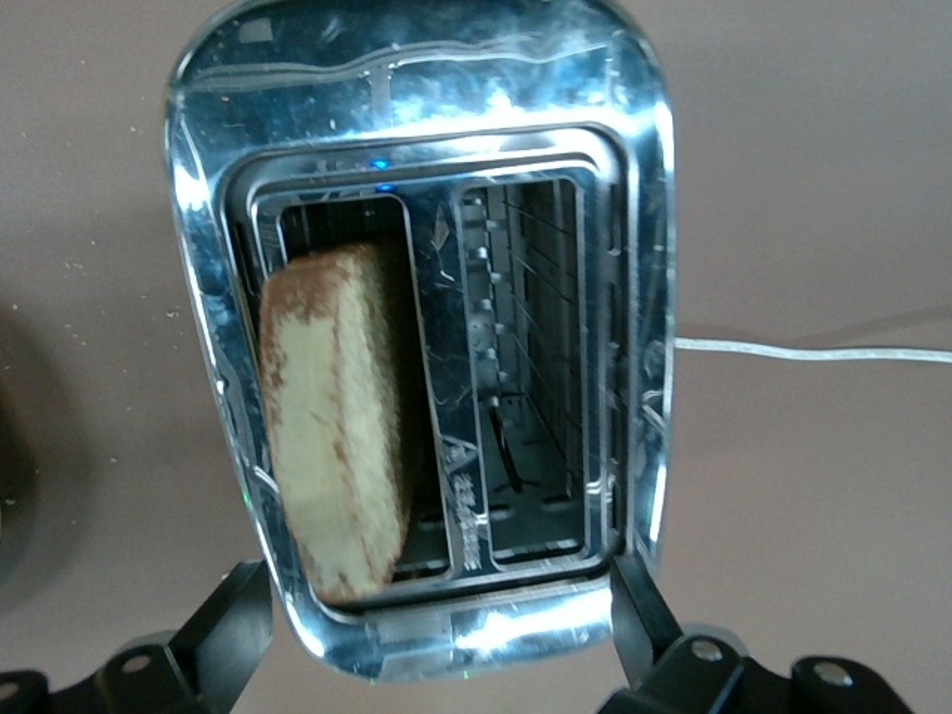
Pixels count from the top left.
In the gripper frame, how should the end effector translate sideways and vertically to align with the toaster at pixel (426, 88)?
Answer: Left by 0.3 cm / up by 13.3 cm
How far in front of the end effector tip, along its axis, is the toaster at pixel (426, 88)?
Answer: 0.5 cm
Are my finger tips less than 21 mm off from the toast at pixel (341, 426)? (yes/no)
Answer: No
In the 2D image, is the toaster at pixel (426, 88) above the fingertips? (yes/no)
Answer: Yes
